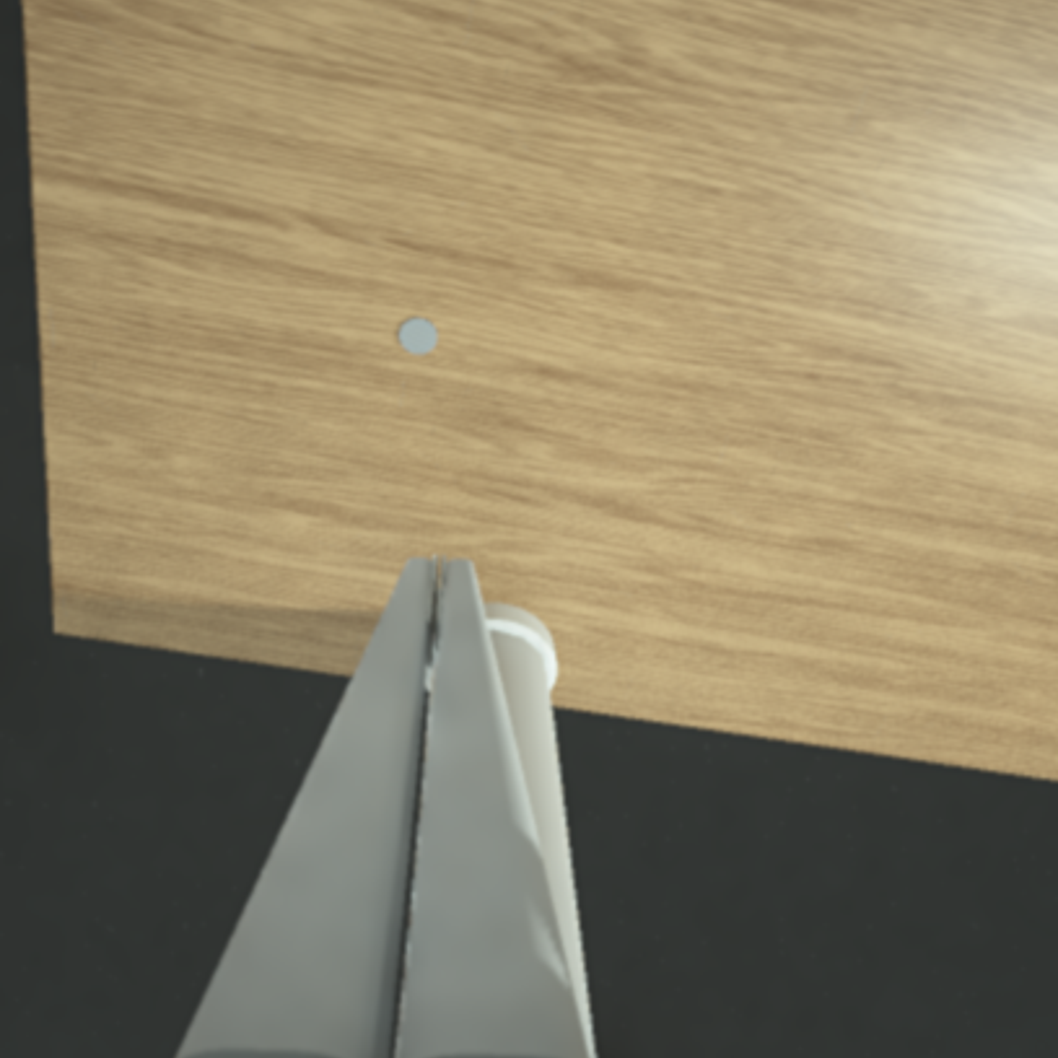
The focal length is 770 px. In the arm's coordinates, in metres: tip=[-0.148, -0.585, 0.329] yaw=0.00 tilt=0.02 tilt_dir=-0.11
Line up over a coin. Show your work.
Coin: pixel (418, 335)
Spot straight below the gripper: (457, 286)
Gap right in the image ~ -0.021 m
Gap up in the image ~ -0.027 m
Image right, in the arm's axes = (cos(yaw), sin(yaw)) = (cos(0.00), sin(0.00)) = (1.000, 0.000)
Image up, in the arm's axes = (-sin(yaw), cos(yaw)) = (0.000, 1.000)
Move = gap right * image right + gap up * image up = -0.021 * (1.000, 0.000) + (-0.027) * (0.000, 1.000) = (-0.021, -0.027) m
Goal = tip + move = (-0.148, -0.585) + (-0.021, -0.027) = (-0.169, -0.612) m
Distance to move = sqrt((-0.021)**2 + (-0.027)**2) = 0.034 m
Already lined up (within 0.02 m)? 0.034 >= 0.02, so no
